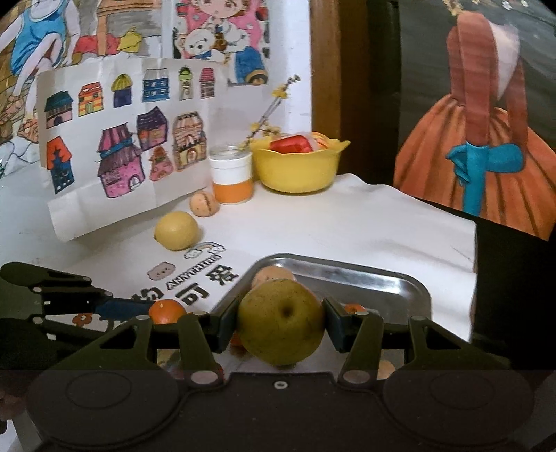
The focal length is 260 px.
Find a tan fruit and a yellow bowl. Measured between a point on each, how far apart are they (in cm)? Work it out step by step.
Tan fruit: pixel (204, 203), depth ≈ 43.3 cm
Yellow bowl: pixel (299, 170), depth ≈ 46.6 cm
Difference across the image ≈ 17.8 cm
Depth difference = 46.6 − 43.3 = 3.3 cm
Total distance = √(difference across the image² + depth difference²) = √(17.8² + 3.3²) = 18.1 cm
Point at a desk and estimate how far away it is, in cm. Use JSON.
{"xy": [348, 226], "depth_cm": 41.0}
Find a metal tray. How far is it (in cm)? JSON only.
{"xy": [393, 289], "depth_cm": 26.2}
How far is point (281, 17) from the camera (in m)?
0.474
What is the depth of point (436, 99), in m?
0.557
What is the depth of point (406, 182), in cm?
73.7
